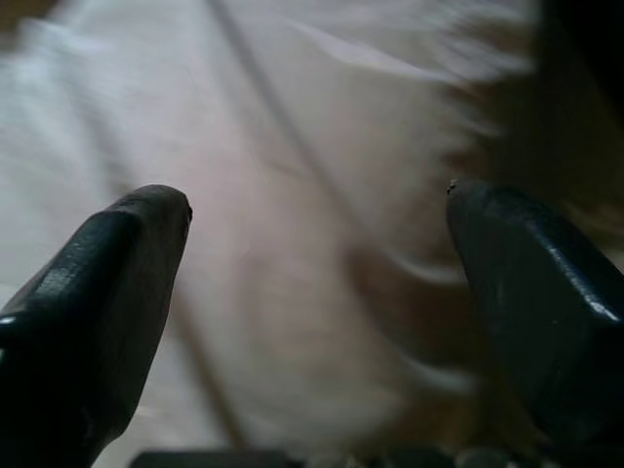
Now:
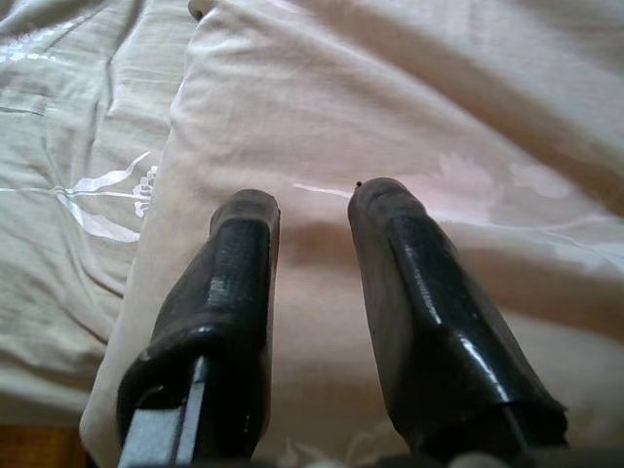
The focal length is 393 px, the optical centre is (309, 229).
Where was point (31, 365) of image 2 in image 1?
out of view
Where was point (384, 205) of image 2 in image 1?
on the gripper
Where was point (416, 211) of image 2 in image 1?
on the gripper
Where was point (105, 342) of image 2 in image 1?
out of view
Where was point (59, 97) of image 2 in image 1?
out of view
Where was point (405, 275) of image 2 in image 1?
on the gripper
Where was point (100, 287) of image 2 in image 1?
out of view
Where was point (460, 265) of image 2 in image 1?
on the gripper
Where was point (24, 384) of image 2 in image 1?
out of view
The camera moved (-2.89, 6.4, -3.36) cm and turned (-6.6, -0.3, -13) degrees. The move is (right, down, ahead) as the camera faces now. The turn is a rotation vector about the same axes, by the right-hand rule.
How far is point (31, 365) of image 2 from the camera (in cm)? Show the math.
Match in image 1: out of view, so can't triangulate
Estimated depth ≈ 29.3 cm
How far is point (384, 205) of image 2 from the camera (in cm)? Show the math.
Match in image 1: it moves with the camera, so can't triangulate
Estimated depth ≈ 8.1 cm
